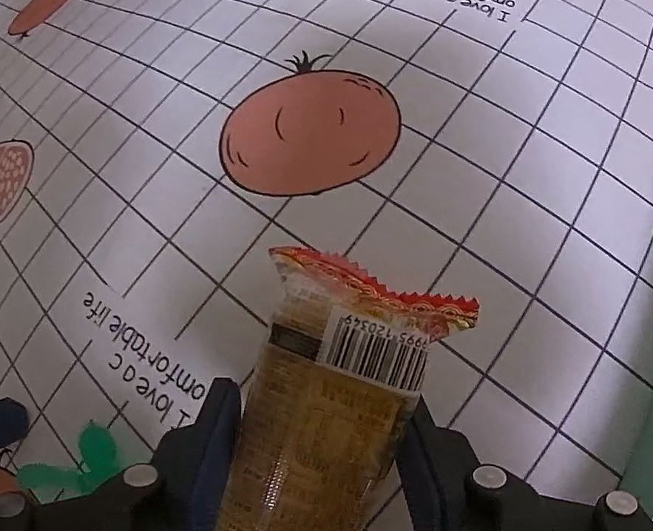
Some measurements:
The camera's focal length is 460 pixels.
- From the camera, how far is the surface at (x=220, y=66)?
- 193 millimetres.
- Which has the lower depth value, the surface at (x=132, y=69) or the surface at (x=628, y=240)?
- The surface at (x=628, y=240).
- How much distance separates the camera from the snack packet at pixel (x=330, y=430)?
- 96 millimetres.
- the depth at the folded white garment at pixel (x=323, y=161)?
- Not visible.
